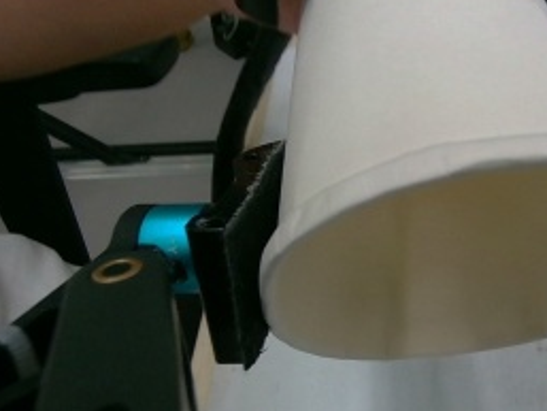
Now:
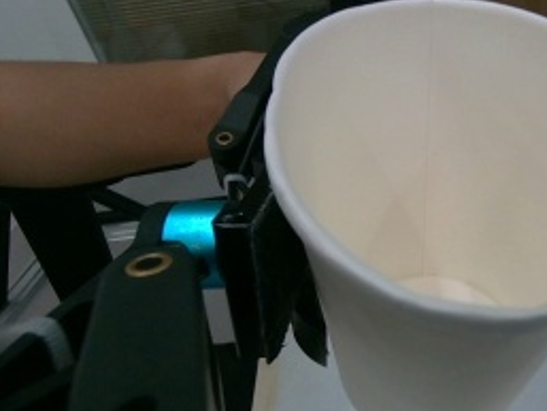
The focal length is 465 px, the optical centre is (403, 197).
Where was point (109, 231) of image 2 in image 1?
[66, 168]
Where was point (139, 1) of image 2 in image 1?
out of view
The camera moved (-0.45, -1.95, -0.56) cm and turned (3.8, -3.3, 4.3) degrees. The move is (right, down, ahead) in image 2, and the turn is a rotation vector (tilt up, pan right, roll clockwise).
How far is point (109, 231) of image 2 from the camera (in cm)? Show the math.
Match in image 1: (66, 168)
Lens distortion: small
Without the rotation = (66, 168) rotated by (-3.8, 3.3, -4.3) degrees = (105, 223)
Shift in y = 223 - 231 = -8 px, too small to triangulate
Depth ≈ 155.4 cm
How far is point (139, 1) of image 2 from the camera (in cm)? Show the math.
Match in image 1: out of view, so can't triangulate
Depth ≈ 170.1 cm
